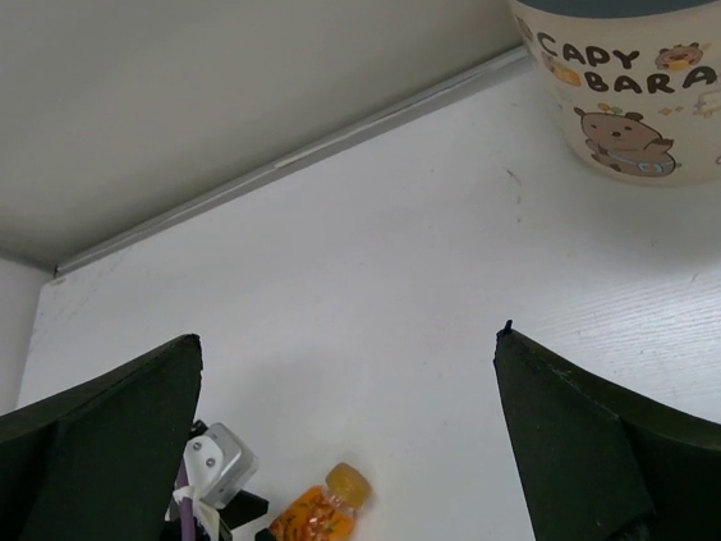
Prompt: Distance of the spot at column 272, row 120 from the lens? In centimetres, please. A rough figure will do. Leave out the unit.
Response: 67

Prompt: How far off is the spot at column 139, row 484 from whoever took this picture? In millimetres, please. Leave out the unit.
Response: 108

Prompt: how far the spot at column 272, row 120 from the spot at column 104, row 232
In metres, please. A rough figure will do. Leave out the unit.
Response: 0.41

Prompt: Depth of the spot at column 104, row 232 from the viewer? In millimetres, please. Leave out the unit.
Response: 878

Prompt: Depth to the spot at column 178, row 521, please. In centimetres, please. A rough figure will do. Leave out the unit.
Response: 34

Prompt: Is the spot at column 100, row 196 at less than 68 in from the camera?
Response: Yes.

